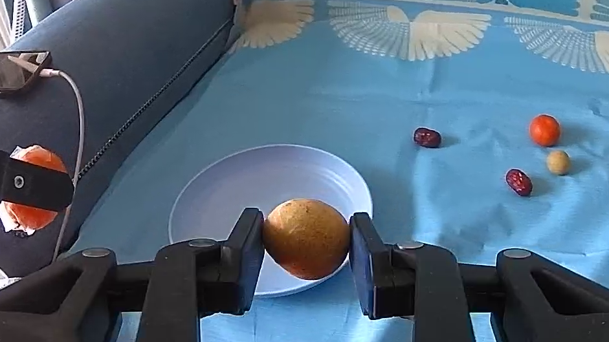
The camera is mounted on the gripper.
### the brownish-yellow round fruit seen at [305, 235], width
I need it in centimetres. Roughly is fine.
about 2 centimetres

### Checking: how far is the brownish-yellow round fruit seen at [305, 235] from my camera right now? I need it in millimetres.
about 124 millimetres

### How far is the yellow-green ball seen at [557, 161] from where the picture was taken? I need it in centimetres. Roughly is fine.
about 46 centimetres

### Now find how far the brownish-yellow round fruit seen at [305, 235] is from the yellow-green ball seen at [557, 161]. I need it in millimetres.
about 427 millimetres

